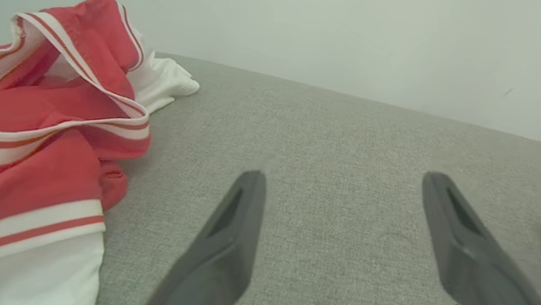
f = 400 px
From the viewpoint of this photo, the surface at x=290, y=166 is 30 cm away.
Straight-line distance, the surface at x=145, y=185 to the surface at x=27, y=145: 8 cm.
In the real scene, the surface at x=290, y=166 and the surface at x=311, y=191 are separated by 3 cm, point to point.
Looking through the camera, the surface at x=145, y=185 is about 27 cm away.
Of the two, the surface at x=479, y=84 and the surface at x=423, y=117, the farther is the surface at x=479, y=84.
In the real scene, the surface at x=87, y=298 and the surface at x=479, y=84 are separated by 60 cm, point to point.
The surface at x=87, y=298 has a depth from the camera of 19 cm.
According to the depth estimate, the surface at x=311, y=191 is 28 cm from the camera.
